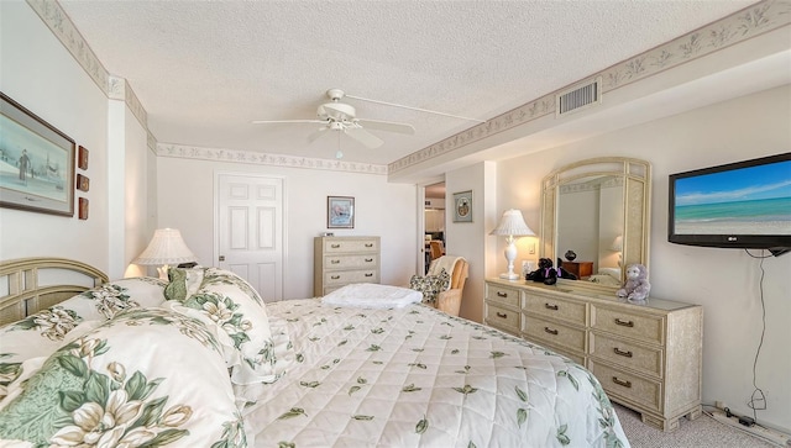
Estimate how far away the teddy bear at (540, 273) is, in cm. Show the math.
Edges: (525, 275), (558, 275)
True size ≈ 30.8 cm
Size in the image = 558 - 525 = 33 px
Focal length ≈ 330 px
Distance from the camera = focal length × true size / size in the image = 330 × 30.8 / 33 = 308.0 cm
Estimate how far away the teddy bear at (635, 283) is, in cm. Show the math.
Edges: (635, 263), (635, 302)
True size ≈ 27.7 cm
Size in the image = 302 - 263 = 39 px
Distance from the camera = focal length × true size / size in the image = 330 × 27.7 / 39 = 234.4 cm
